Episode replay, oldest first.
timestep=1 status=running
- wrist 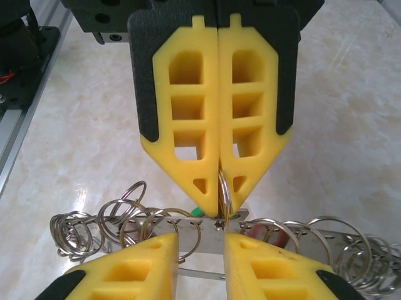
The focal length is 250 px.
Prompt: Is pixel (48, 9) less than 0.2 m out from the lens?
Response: no

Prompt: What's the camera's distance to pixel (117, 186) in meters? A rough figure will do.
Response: I'd say 0.30 m.

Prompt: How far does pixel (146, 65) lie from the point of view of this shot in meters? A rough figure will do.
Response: I'd estimate 0.07 m.

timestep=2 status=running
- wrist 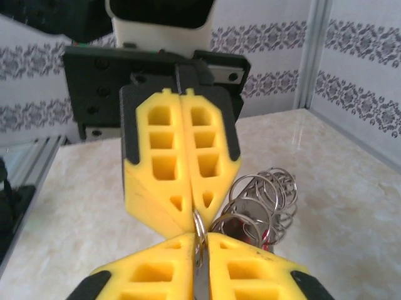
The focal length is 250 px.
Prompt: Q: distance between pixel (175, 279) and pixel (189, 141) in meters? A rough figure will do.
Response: About 0.06 m.

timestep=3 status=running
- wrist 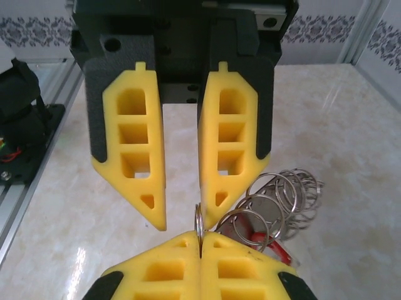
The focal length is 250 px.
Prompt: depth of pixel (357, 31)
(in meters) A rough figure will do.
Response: 0.66 m, roughly.

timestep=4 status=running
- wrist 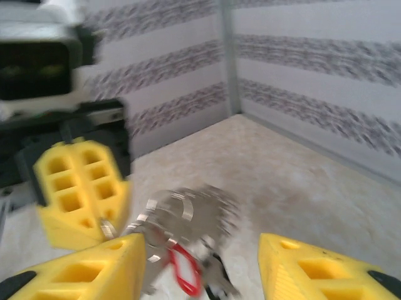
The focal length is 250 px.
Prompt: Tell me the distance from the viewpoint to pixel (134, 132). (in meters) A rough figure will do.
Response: Pixel (134, 132) sits about 0.74 m away.

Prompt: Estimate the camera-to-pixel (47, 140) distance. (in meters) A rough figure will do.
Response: Pixel (47, 140) sits about 0.15 m away.

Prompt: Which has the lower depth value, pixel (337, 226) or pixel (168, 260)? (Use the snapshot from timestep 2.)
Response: It's pixel (168, 260).

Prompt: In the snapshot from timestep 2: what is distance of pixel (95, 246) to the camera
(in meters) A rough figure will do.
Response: That's 0.38 m.

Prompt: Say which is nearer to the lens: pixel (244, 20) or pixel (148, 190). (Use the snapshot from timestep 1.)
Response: Pixel (244, 20).

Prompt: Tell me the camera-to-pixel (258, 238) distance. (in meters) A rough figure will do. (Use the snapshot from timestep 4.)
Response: 0.42 m, roughly.

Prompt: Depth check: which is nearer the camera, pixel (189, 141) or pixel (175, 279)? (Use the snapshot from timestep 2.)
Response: That's pixel (175, 279).

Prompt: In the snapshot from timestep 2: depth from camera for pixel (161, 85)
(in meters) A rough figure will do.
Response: 0.12 m, roughly.

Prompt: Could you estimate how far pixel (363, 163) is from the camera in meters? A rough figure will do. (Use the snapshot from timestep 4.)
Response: Roughly 0.52 m.

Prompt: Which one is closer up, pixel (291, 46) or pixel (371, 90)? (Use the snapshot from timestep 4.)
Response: Pixel (371, 90) is closest.

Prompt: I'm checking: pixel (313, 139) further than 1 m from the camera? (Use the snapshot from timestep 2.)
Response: no

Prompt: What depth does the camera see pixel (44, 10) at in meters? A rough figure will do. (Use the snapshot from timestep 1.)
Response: About 0.50 m.

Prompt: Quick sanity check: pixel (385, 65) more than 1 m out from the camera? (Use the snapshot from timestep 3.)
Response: no

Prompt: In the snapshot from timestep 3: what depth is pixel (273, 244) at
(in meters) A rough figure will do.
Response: I'd say 0.31 m.

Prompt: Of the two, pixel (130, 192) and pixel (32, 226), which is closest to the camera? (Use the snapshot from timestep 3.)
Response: Pixel (130, 192).

